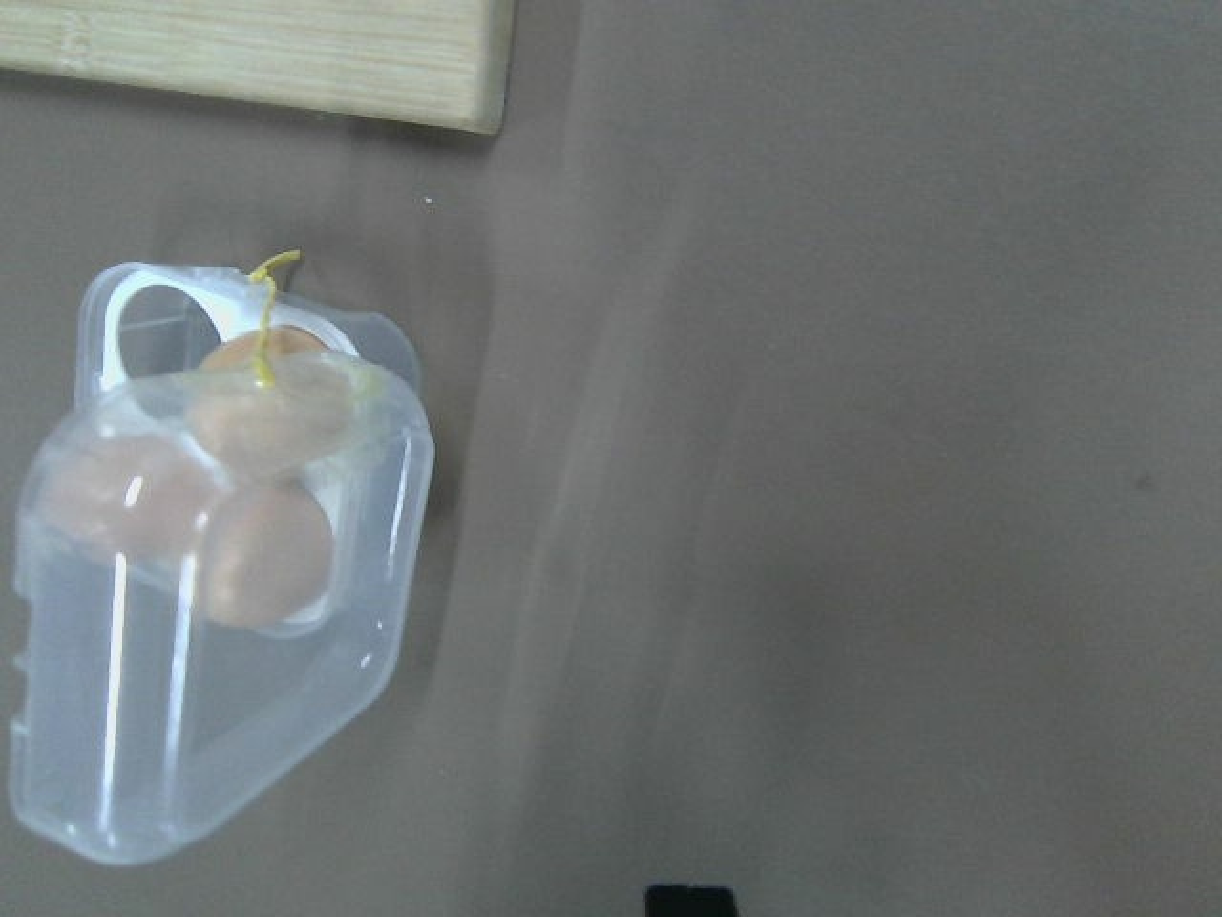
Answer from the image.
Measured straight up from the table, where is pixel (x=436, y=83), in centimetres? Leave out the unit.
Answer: 1.7
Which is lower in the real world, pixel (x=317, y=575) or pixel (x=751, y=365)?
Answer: pixel (x=751, y=365)
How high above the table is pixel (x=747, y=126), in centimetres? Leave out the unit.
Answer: 0.0
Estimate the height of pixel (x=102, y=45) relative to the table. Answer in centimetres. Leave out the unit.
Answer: 1.7
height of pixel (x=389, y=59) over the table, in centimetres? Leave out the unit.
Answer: 1.7
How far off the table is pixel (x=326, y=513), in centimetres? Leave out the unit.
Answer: 3.1
